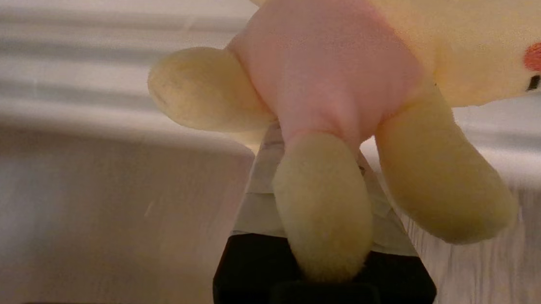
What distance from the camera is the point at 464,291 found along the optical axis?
33.5cm

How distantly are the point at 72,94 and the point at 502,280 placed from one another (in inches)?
18.63

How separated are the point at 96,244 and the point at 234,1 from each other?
1.177 feet

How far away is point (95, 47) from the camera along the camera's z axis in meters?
0.28

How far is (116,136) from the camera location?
0.38 m

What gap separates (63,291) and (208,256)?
9.19 inches

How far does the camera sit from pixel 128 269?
41.5cm

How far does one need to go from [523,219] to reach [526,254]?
39 mm

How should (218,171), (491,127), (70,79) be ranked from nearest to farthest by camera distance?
(491,127) → (70,79) → (218,171)

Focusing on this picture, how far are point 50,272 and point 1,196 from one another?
0.406 feet

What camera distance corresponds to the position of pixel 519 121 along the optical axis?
224mm

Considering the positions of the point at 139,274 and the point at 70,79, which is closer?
the point at 70,79

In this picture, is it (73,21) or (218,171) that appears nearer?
(73,21)

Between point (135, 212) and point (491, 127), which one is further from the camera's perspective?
point (135, 212)

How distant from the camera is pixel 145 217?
39.3cm

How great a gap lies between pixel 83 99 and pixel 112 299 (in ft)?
0.95

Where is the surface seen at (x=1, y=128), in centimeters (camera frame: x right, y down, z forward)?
(-34.7, -3.0, 40.7)

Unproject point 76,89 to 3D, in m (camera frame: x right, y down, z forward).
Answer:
(-0.180, -0.058, 0.292)

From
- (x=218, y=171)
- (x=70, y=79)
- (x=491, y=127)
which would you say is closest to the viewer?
(x=491, y=127)

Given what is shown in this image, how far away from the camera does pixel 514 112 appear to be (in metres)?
0.22

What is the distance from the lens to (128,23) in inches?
10.35

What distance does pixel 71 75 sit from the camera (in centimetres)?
28.9

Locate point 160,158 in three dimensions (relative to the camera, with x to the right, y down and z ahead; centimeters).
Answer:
(-12.9, 0.7, 37.0)
